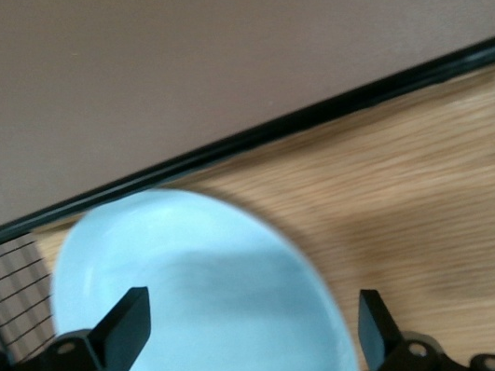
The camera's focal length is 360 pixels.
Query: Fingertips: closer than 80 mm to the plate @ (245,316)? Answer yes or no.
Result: yes
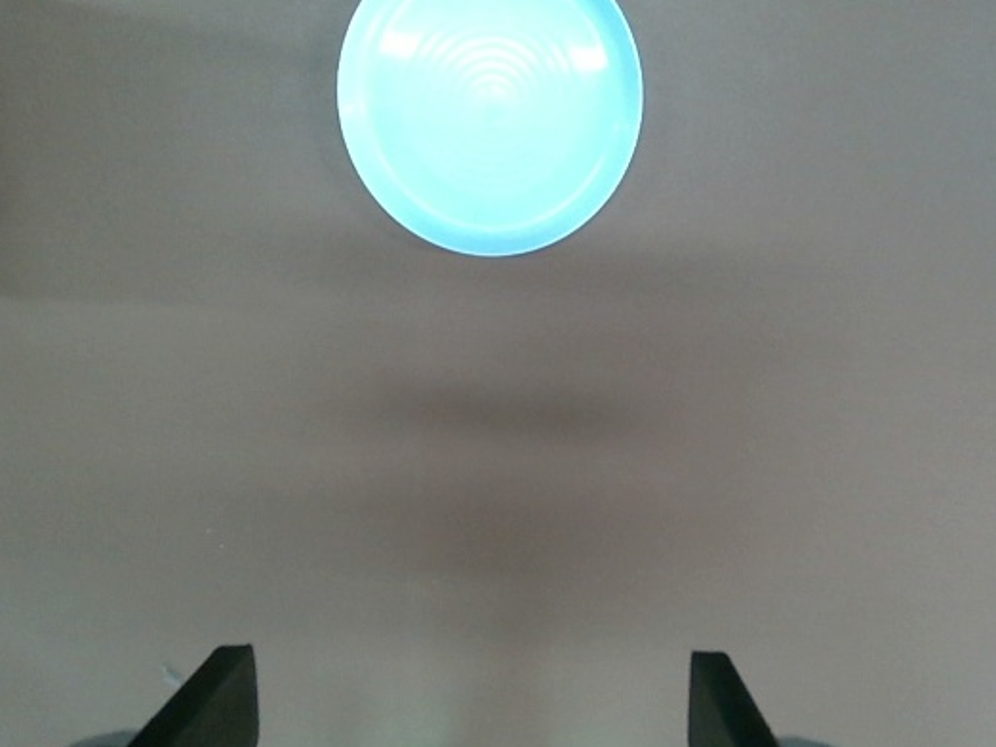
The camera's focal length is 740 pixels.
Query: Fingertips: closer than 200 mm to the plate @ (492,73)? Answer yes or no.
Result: no
